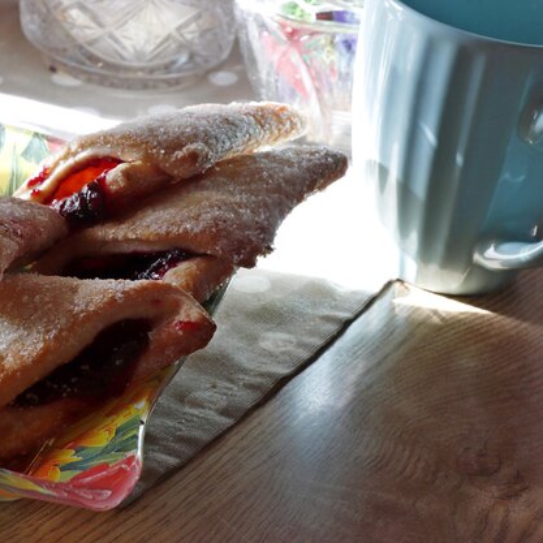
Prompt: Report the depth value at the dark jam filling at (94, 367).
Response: about 56.0 cm

